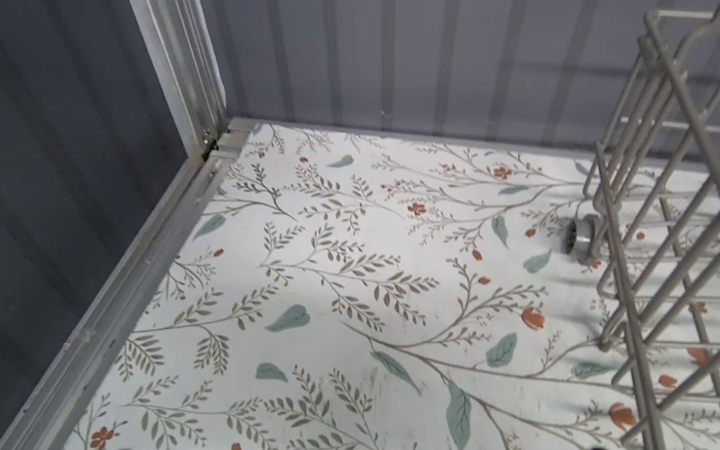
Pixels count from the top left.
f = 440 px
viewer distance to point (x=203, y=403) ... 28.4 cm
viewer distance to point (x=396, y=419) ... 27.5 cm
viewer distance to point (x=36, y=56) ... 31.3 cm
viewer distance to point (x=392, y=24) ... 41.5 cm
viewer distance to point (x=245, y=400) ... 28.5 cm
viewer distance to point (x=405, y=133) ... 49.4 cm
